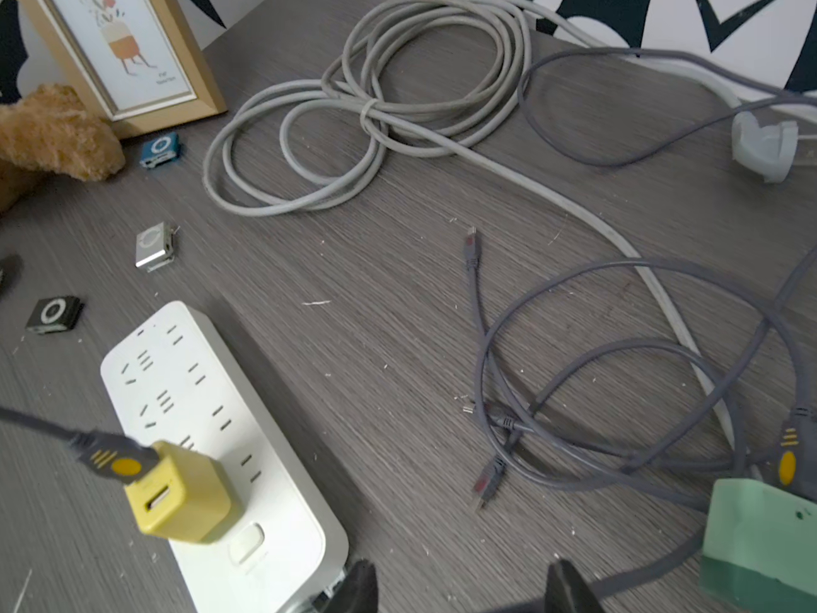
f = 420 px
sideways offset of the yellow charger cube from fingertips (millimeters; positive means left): 138
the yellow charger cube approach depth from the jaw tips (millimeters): 84
